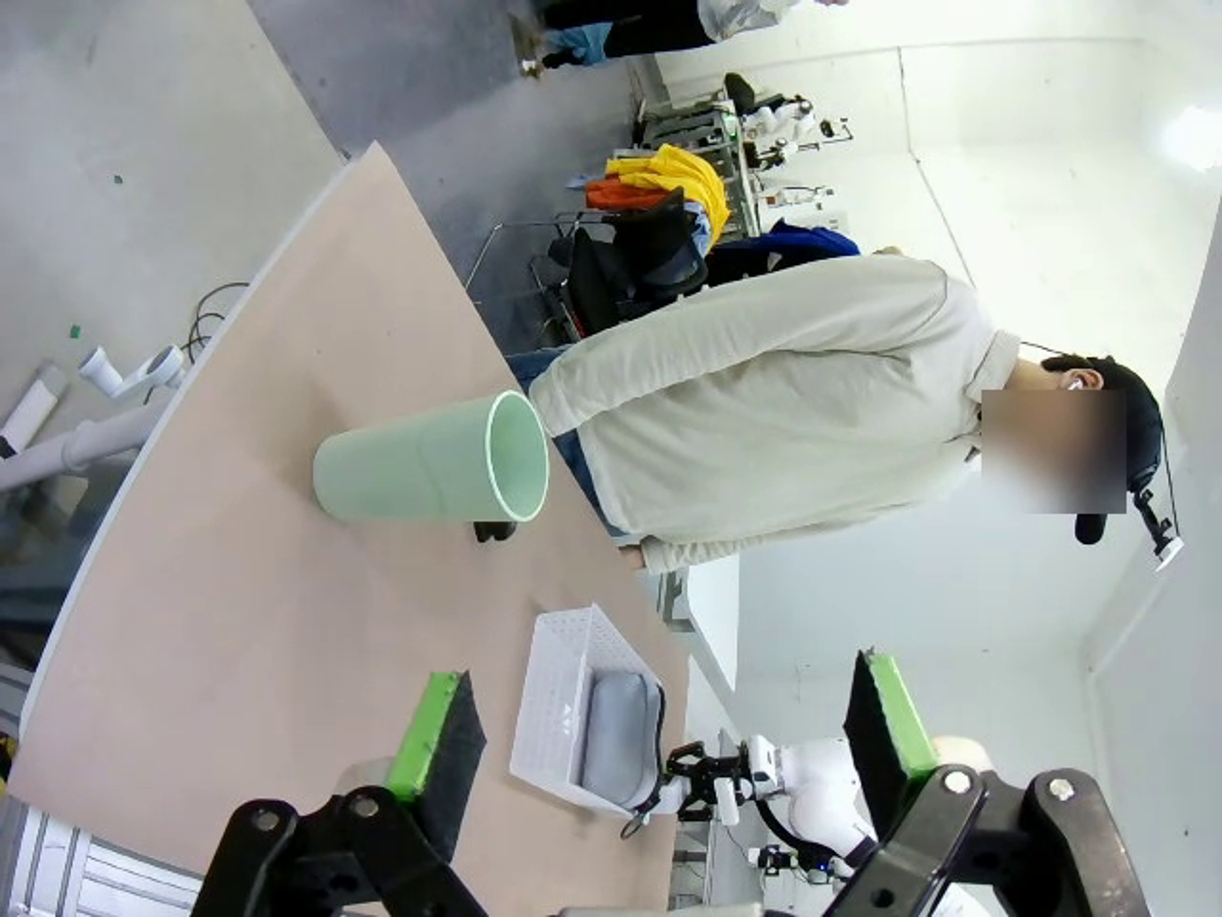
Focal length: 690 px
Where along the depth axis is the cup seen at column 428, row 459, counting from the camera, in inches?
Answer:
About 17.0 inches.
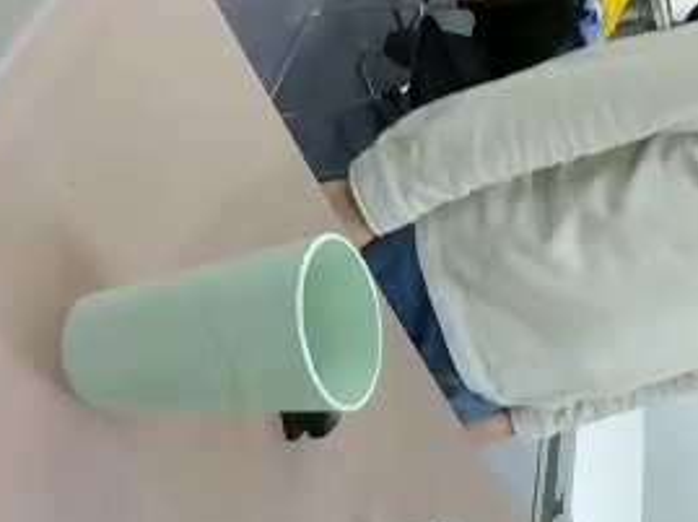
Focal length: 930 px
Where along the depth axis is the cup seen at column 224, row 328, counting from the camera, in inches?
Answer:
About 16.9 inches.
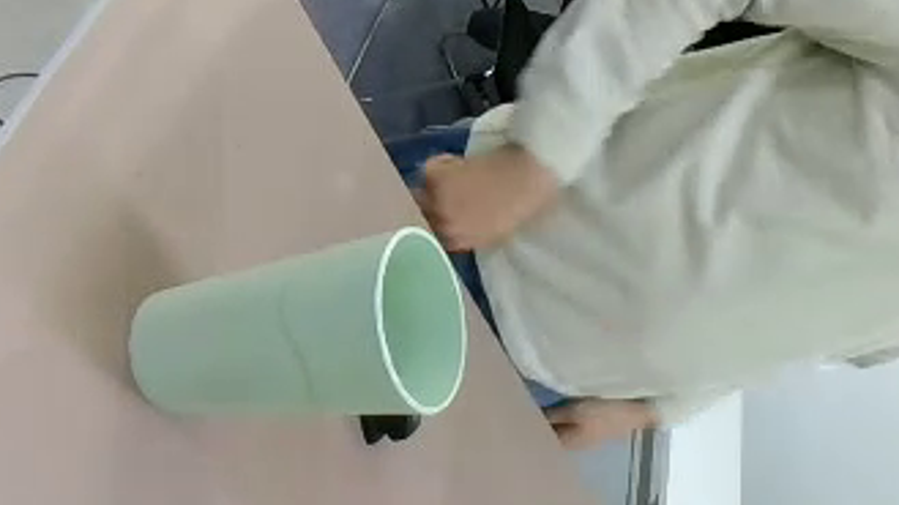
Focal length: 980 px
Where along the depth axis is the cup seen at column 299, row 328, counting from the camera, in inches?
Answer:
About 17.0 inches.
